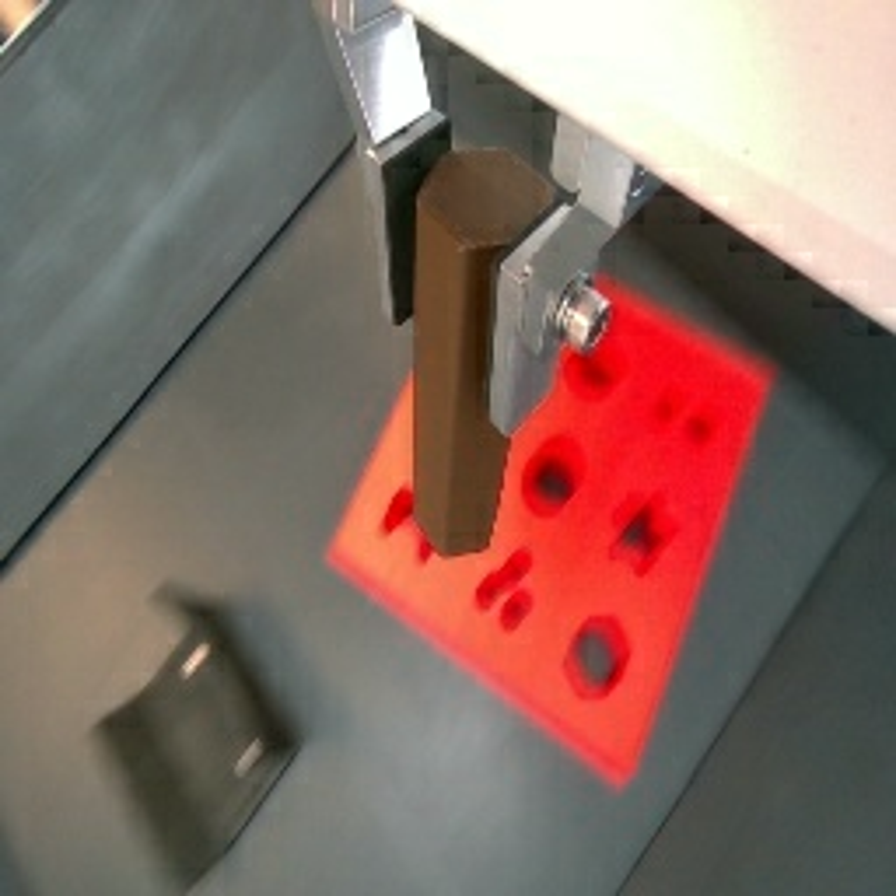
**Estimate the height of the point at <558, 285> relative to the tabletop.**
Approximately 33.3 centimeters.

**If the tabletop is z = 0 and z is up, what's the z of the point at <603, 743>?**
Approximately 5.0 centimeters.

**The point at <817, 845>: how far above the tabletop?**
Approximately 6.0 centimeters.

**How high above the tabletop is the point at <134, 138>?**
Approximately 8.8 centimeters.

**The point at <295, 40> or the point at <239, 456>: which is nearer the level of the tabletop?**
The point at <239, 456>.

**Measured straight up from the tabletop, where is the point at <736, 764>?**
Approximately 1.8 centimeters.

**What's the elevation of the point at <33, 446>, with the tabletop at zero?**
Approximately 3.2 centimeters.

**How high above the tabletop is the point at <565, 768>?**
Approximately 0.0 centimeters.

